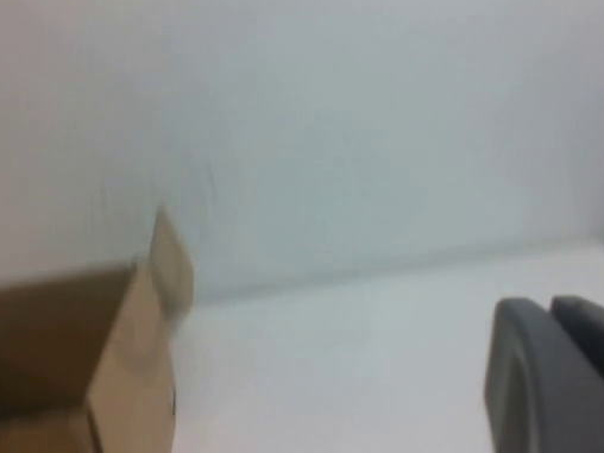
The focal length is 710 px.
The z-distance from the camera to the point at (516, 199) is 78.4 cm.
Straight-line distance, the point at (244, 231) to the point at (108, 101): 19.8 cm.
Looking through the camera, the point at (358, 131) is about 74.4 cm away.
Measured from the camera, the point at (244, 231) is 78.1 cm away.
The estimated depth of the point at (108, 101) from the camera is 72.3 cm.
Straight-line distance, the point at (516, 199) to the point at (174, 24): 40.4 cm.
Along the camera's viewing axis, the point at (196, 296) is 77.4 cm out.
